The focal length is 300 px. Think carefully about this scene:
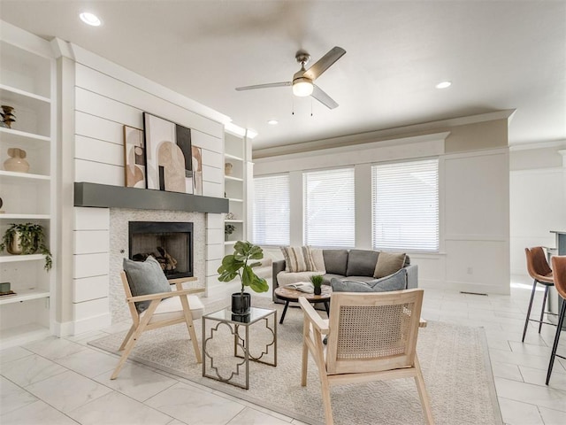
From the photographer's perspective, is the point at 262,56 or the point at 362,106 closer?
the point at 262,56

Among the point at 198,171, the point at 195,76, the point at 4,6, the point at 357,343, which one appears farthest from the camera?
the point at 198,171

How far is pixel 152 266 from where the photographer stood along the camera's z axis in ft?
8.97

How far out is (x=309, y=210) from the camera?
665 cm

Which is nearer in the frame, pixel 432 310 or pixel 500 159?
pixel 432 310

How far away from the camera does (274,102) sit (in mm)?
4426

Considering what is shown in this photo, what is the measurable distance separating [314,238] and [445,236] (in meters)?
2.53

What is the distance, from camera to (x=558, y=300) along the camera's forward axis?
323cm

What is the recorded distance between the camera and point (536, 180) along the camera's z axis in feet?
21.6

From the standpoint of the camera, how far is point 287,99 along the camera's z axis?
4336mm

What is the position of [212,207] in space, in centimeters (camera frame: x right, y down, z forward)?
(-109, -8, 468)

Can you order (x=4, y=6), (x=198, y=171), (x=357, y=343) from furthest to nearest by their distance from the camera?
(x=198, y=171)
(x=4, y=6)
(x=357, y=343)

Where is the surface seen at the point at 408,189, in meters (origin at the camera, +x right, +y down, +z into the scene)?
(2.31, -0.42, 5.56)

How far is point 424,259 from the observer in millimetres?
5379

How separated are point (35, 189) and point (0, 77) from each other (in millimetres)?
1140

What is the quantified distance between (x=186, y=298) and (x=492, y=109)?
203 inches

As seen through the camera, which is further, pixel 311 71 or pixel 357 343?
pixel 311 71

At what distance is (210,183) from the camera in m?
4.79

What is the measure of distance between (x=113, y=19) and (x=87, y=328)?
2.98 m

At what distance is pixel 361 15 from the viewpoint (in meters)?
2.55

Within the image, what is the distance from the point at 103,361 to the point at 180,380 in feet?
2.60

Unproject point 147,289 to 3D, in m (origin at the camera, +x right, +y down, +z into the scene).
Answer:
(-1.12, 0.63, 2.47)

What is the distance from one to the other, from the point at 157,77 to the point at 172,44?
812 millimetres
